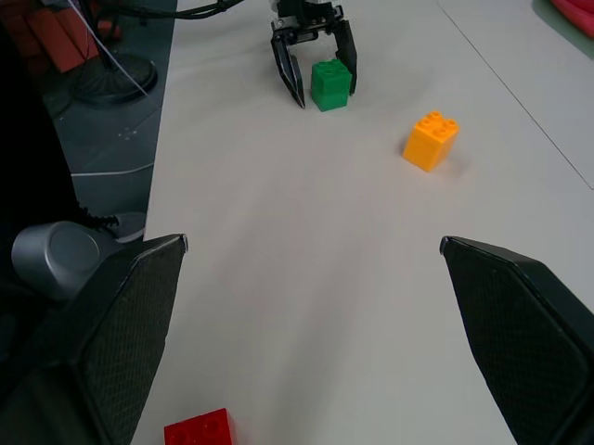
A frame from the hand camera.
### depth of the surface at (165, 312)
The camera is separated from the surface at (165, 312) by 8.7 cm.

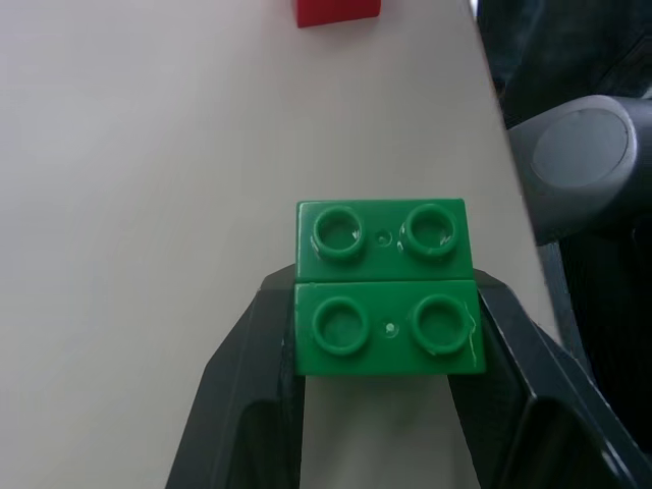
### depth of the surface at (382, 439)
The camera is separated from the surface at (382, 439) by 8.6 cm.

